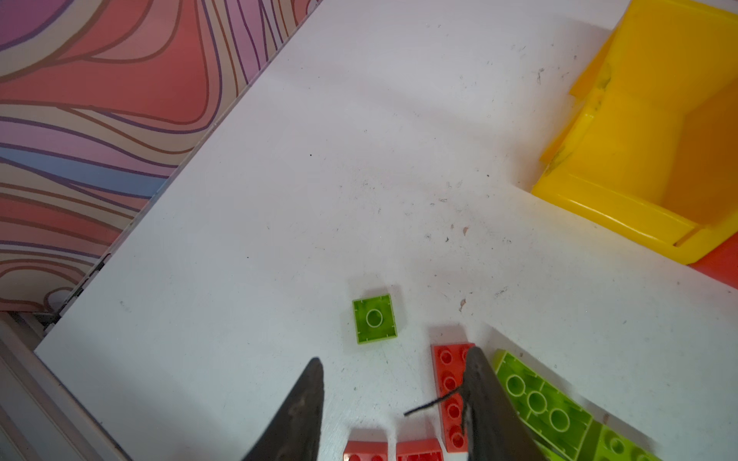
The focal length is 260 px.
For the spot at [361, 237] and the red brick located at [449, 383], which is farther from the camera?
The spot at [361, 237]
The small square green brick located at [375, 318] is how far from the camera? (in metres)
Around 0.208 metres
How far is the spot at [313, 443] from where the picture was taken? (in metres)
Around 0.082 metres
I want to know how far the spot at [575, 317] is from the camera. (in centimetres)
Around 21.5 centimetres
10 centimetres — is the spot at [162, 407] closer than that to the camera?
No
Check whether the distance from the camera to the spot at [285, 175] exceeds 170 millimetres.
Yes
